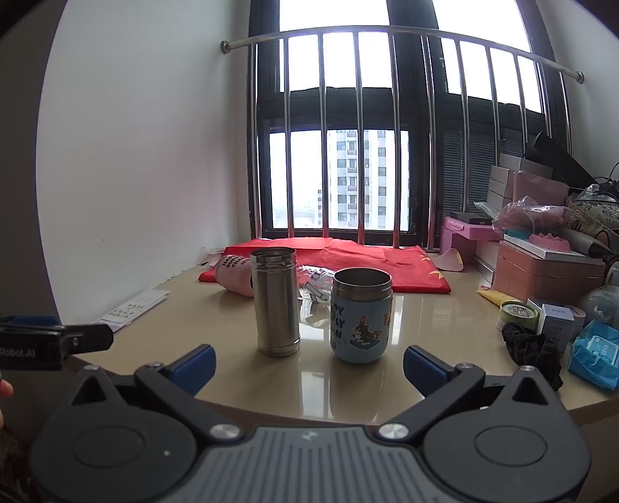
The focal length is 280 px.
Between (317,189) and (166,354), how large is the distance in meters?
0.853

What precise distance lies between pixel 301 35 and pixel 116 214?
91.3cm

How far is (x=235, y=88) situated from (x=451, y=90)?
91.0cm

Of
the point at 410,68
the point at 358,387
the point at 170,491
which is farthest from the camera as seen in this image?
the point at 410,68

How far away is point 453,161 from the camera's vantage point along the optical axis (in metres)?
0.946

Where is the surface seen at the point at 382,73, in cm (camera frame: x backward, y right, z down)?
(-89.3, 28.5, -81.6)

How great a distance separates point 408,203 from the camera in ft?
3.525

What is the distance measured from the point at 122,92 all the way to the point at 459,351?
0.895m

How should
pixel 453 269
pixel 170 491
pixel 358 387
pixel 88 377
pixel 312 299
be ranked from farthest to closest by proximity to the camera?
1. pixel 453 269
2. pixel 312 299
3. pixel 358 387
4. pixel 88 377
5. pixel 170 491

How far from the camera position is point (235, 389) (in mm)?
339

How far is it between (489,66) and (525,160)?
0.444 metres

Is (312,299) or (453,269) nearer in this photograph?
(312,299)

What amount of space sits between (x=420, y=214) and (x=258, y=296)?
0.873 meters

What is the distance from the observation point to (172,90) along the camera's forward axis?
2.163 feet

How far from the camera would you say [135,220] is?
2.040 ft

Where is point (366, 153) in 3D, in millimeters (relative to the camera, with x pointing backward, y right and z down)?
(-983, 207, -471)

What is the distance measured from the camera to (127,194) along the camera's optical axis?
57.8 centimetres

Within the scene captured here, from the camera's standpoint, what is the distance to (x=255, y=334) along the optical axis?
0.477 meters

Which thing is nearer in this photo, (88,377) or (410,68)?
(88,377)

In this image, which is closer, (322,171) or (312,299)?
(312,299)

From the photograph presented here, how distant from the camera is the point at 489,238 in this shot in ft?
2.345

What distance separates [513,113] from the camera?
0.779 m

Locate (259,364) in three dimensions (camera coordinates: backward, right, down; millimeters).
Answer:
(-392, -72, 119)
